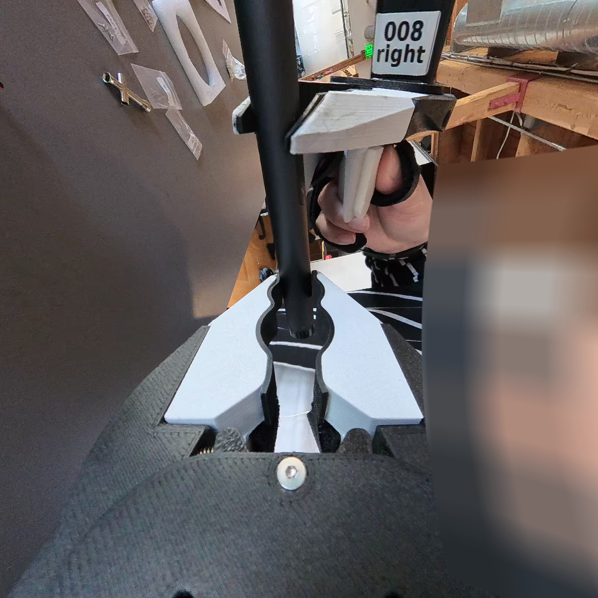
Question: Not the pixel distance, the real one: how far is point <175, 249> from point <548, 141>?
[A] 9278 millimetres [B] 15398 millimetres [C] 5590 millimetres [D] 3368 millimetres
Answer: D

Question: Not the pixel distance, the real one: how far is point <141, 266> from point <201, 113>?
[A] 85 millimetres [B] 162 millimetres [C] 309 millimetres
Answer: C

Question: Not the pixel distance, the real one: how far is point <106, 360> from point <465, 63>?
[A] 7845 millimetres [B] 2953 millimetres [C] 4813 millimetres [D] 12788 millimetres
Answer: C

Question: Depth of point <465, 63> from the viewer?
[A] 1546 millimetres [B] 3175 millimetres [C] 2216 millimetres
Answer: B

Question: Camera-to-point <141, 266> range?
[A] 234 millimetres [B] 48 millimetres [C] 82 millimetres [D] 138 millimetres
Answer: A

Question: What's the distance from my viewpoint to point <548, 141>?
[A] 3586 millimetres [B] 2249 millimetres
Answer: B

Question: Estimate how far from the lens point <64, 496> is.
[A] 101 millimetres [B] 151 millimetres [C] 46 millimetres [D] 68 millimetres
Answer: B

Question: camera to point <201, 113> distance pls
[A] 396 millimetres [B] 193 millimetres
Answer: A

